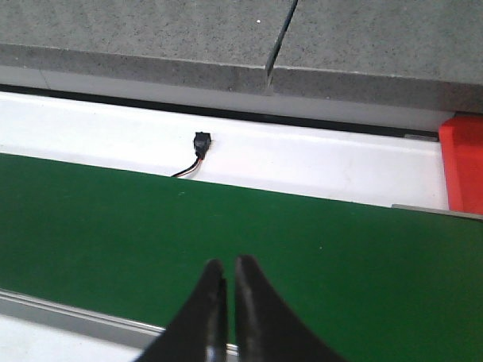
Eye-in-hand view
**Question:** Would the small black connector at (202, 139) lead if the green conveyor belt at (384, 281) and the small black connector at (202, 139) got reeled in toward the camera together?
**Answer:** no

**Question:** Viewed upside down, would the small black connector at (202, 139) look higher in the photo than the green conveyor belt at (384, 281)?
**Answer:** no

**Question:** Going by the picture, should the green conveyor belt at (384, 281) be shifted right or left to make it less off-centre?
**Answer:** left

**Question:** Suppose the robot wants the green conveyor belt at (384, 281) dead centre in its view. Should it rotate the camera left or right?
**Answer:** right

